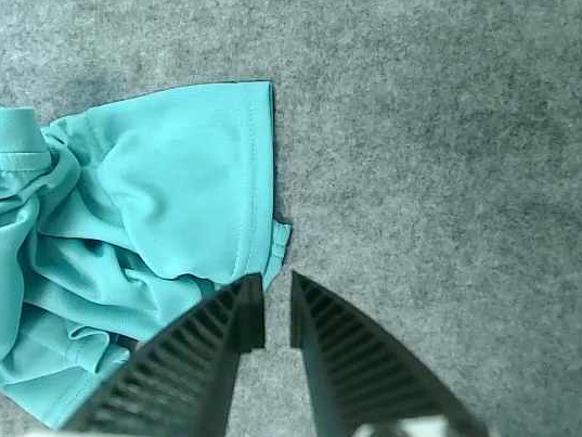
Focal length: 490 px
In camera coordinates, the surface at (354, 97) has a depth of 25.1 centimetres.
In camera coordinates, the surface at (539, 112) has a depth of 24.4 centimetres.
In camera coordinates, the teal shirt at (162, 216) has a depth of 24.2 centimetres.
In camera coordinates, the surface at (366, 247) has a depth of 25.8 centimetres.
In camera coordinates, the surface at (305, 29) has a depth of 24.9 centimetres.
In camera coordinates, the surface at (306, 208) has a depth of 25.9 centimetres.
